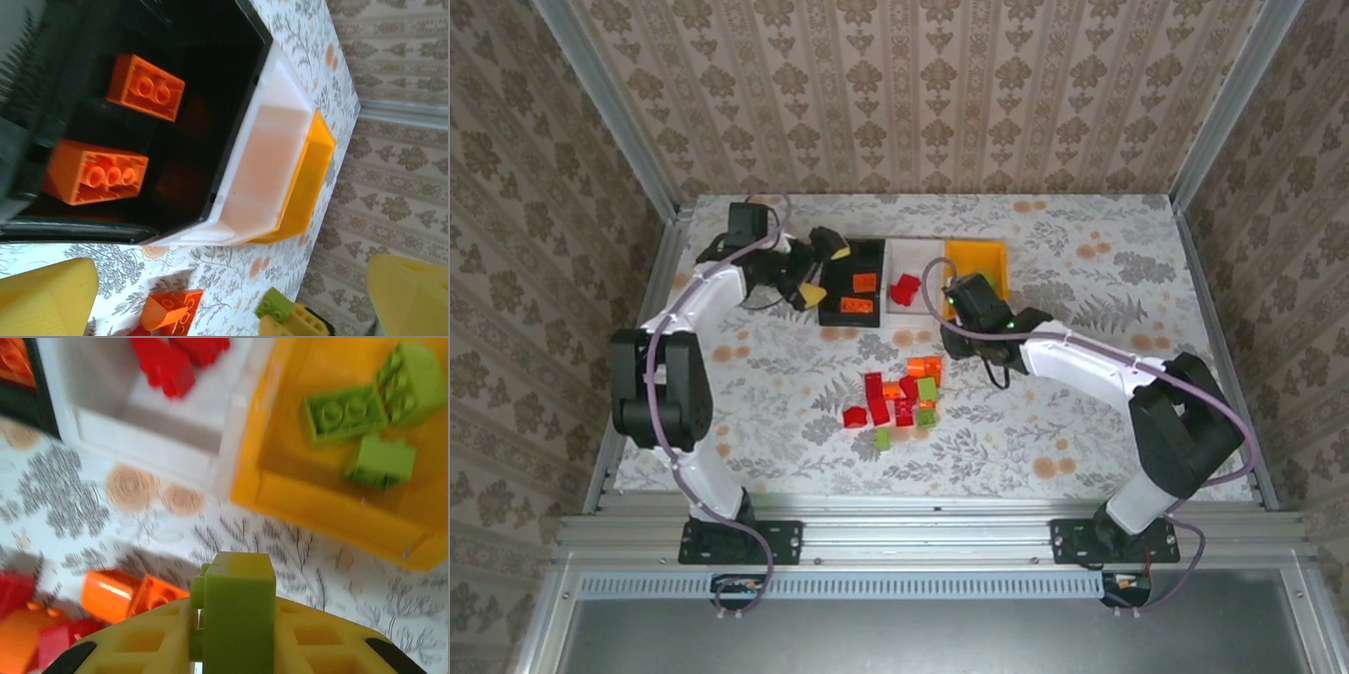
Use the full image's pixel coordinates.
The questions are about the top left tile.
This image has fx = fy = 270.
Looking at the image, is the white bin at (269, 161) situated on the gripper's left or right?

Measured against the claw, the white bin at (269, 161) lies right.

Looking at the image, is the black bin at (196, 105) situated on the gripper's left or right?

Measured against the claw, the black bin at (196, 105) lies left.

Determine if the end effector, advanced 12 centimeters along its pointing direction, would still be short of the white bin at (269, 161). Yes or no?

Yes.

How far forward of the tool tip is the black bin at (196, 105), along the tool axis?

The along-axis distance from the fingertips to the black bin at (196, 105) works out to 13.4 centimeters.

